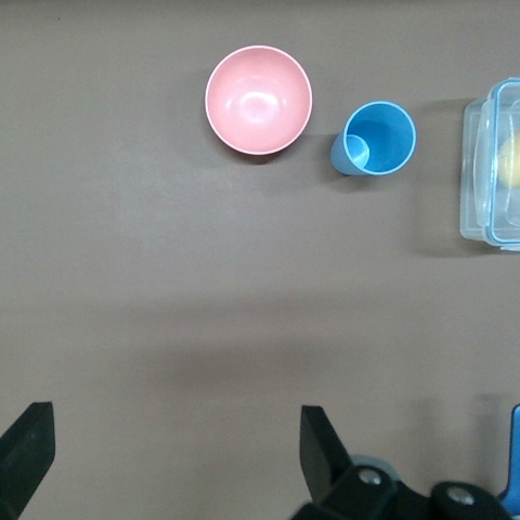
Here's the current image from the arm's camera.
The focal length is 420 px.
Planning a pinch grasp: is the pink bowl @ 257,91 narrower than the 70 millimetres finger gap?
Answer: Nope
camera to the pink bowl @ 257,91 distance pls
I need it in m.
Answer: It's roughly 0.565 metres from the lens.
